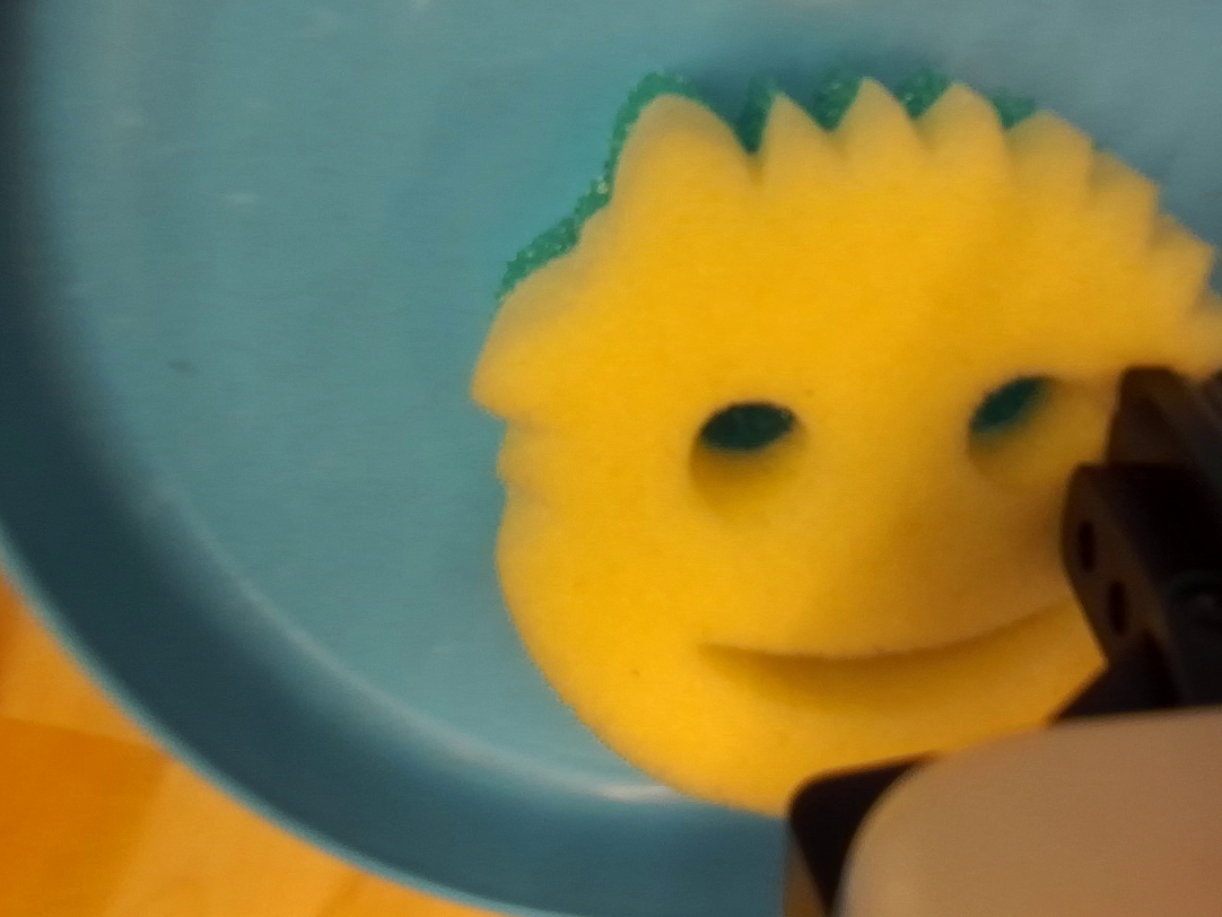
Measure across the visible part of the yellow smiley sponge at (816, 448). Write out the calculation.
Real size: about 10.0 cm
Opposite edges: (666, 782), (977, 92)
Size in pixels = sqrt((977 - 666)^2 + (782 - 92)^2) = 757 px
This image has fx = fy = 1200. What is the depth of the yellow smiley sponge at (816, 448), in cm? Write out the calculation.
Distance = focal length * real size / size in pixels = 1200 * 10.0 / 757 = 15.9 cm
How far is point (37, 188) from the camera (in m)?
0.148
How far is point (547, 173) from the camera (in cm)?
16.6
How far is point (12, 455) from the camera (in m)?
0.150
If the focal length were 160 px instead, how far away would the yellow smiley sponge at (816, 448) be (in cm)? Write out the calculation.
Distance = focal length * real size / size in pixels = 160 * 10.0 / 757 = 2.1 cm
